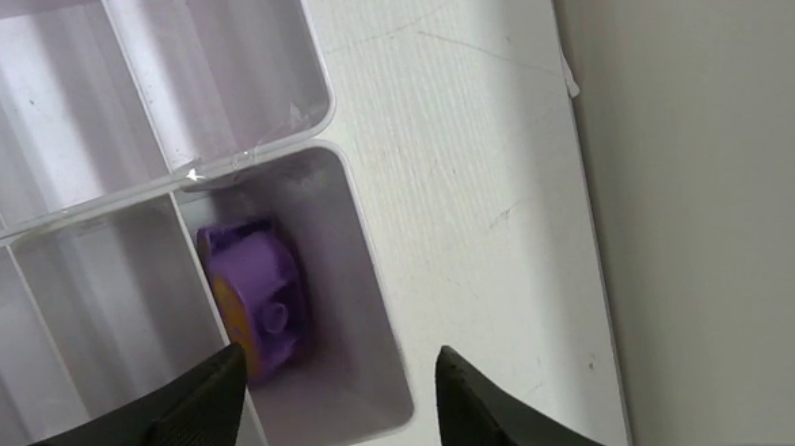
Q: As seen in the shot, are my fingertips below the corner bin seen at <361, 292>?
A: yes
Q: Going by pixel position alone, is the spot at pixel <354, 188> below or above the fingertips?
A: above
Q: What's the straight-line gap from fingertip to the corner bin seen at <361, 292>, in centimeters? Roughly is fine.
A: 3 centimeters
